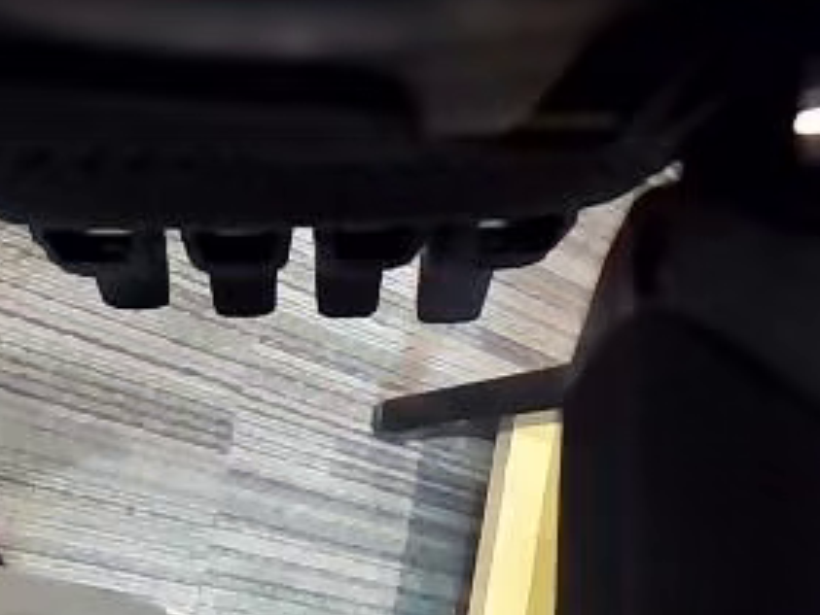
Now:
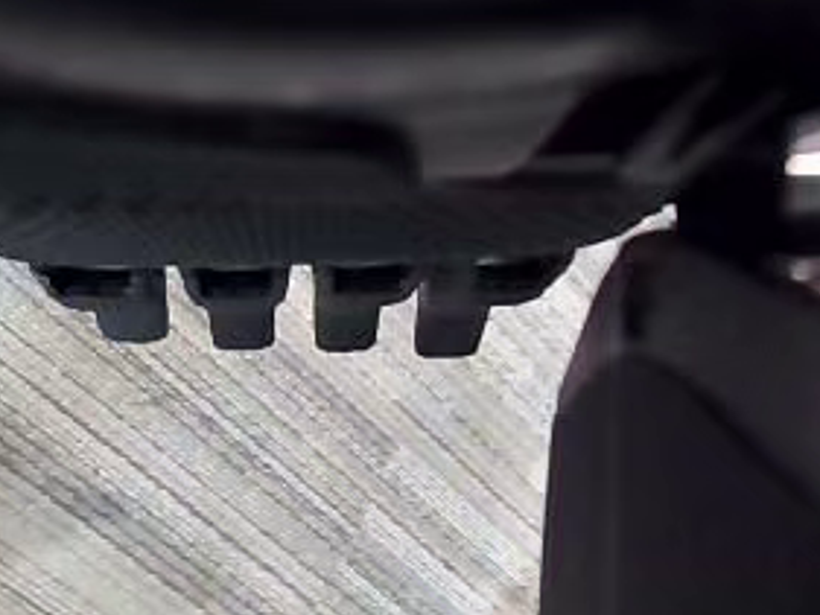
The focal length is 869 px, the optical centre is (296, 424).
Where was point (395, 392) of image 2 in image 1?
hidden
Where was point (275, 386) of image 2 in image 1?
hidden
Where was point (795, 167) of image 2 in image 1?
moved
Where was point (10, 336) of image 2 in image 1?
out of view
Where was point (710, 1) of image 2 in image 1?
on the gripper
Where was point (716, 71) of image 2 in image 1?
on the gripper
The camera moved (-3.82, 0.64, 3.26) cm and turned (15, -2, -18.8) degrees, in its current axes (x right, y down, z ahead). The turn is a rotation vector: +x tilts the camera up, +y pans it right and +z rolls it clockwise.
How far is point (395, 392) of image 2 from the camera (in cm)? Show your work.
Same point in image 1: hidden, so can't triangulate
Depth ≈ 49.9 cm
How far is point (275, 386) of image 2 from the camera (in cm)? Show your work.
Same point in image 1: hidden, so can't triangulate
Depth ≈ 46.6 cm
